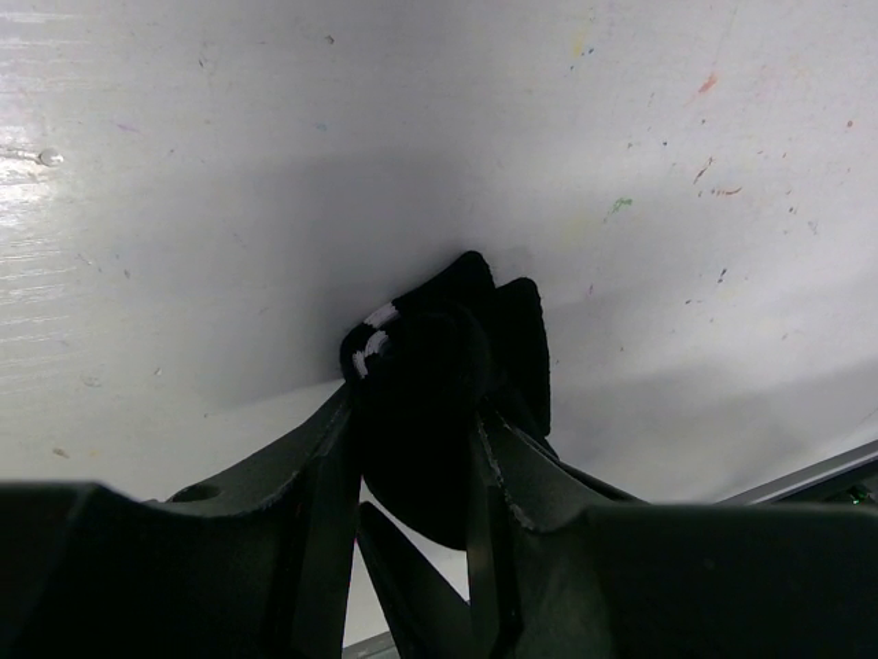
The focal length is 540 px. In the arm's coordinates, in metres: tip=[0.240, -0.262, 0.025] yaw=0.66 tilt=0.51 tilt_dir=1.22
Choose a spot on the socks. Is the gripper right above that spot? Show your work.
Socks: at (515, 345)
Where the gripper would land: (392, 359)
Offset right in the picture ≈ 0.032 m
Offset up in the picture ≈ 0.005 m
Picture right, in the arm's axes = (cos(yaw), sin(yaw)) = (cos(0.66), sin(0.66)) = (0.790, 0.613)
Picture up, in the arm's axes = (-sin(yaw), cos(yaw)) = (-0.613, 0.790)
Move = offset right * picture right + offset up * picture up = 0.032 * (0.790, 0.613) + 0.005 * (-0.613, 0.790) = (0.022, 0.024) m
Goal = tip + move = (0.240, -0.262) + (0.022, 0.024) = (0.262, -0.238) m
Distance to move = sqrt(0.022^2 + 0.024^2) = 0.033 m
Lined up (within 0.02 m)? 0.033 >= 0.02, so no
